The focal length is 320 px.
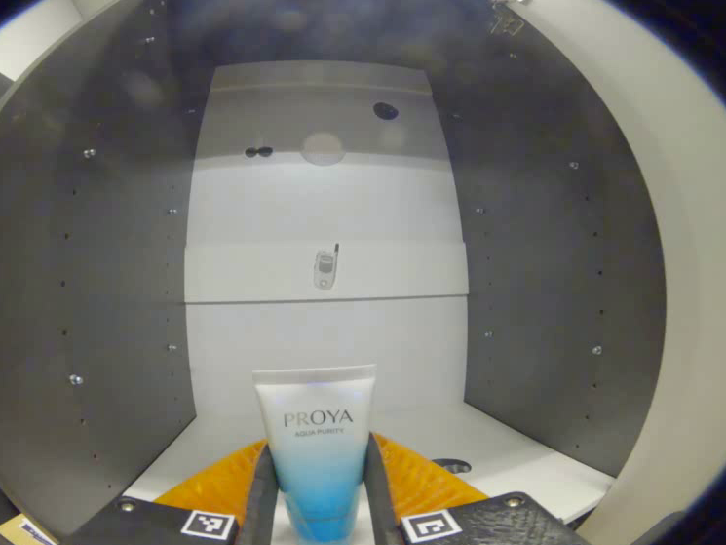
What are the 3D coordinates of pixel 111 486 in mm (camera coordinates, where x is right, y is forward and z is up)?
(-175, 113, -176)

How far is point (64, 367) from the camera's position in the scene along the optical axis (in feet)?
0.369

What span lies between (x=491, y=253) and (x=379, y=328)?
175mm

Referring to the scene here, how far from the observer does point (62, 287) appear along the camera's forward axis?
0.399ft

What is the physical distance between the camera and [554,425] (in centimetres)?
21.4

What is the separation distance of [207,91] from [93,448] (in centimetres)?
54.8

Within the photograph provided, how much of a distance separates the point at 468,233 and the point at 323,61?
1.418 feet

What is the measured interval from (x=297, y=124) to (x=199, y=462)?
51.1 centimetres

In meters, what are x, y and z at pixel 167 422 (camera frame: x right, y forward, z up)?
(-0.199, 0.241, -0.178)

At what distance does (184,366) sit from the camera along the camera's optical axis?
0.314 meters

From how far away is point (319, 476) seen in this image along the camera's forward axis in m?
0.105

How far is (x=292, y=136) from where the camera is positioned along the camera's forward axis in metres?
0.409

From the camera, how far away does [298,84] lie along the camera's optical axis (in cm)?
42.8

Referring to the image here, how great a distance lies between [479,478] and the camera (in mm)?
195

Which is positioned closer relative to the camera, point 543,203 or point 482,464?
point 482,464

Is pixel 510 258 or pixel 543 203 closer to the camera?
pixel 543 203
